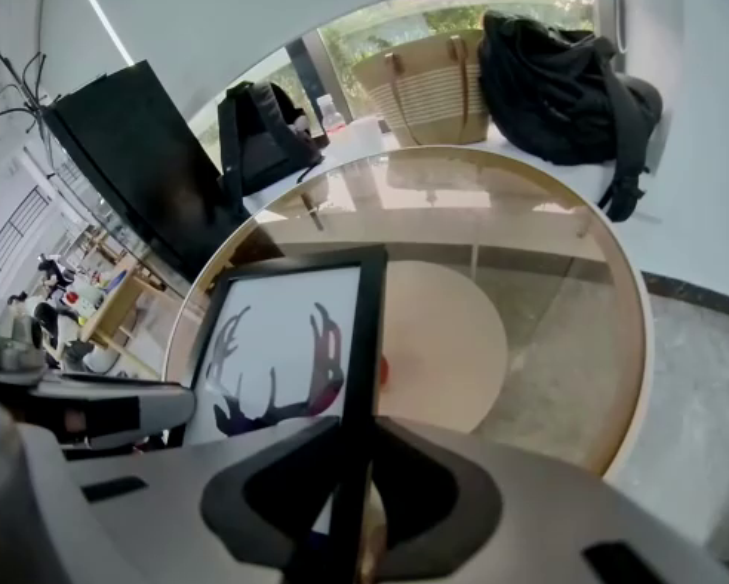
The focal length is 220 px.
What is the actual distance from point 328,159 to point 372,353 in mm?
758

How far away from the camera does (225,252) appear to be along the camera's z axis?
39.4 cm

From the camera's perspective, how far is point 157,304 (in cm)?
133.6

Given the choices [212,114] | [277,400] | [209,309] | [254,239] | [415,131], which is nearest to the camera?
[277,400]

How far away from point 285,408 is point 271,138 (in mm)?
834

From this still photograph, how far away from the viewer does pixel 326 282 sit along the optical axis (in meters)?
0.14

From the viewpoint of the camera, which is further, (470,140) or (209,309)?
(470,140)

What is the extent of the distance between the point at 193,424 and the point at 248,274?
0.12 m

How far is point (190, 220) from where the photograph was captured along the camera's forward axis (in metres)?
0.64

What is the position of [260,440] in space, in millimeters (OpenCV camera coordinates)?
(-39, 56, 69)

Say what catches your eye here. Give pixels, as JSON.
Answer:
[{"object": "black backpack", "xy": [563, 94]}]

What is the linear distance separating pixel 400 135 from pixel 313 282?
0.57m

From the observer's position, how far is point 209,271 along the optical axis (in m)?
0.36

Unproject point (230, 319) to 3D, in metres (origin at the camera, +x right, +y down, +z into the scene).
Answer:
(-0.099, 0.020, 0.149)

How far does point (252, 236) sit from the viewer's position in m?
0.43

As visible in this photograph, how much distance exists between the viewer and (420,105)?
43.4 cm

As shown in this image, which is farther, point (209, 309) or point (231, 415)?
point (209, 309)

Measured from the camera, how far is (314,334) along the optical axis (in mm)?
131
